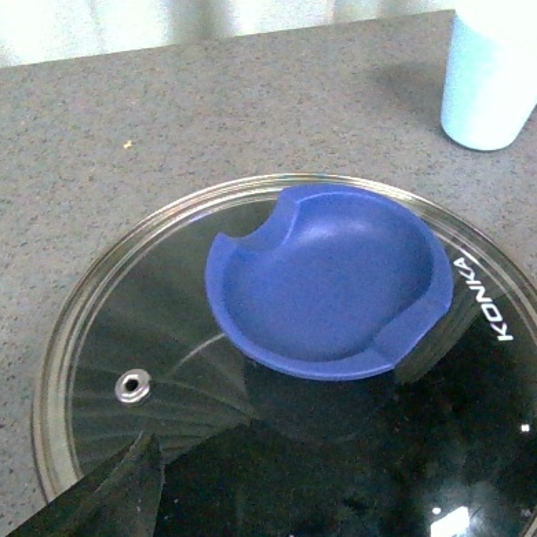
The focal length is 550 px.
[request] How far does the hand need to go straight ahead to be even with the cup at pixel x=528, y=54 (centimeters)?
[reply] 28.1 cm
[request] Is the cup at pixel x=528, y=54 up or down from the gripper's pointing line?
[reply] up
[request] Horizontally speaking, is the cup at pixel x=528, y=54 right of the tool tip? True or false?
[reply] true
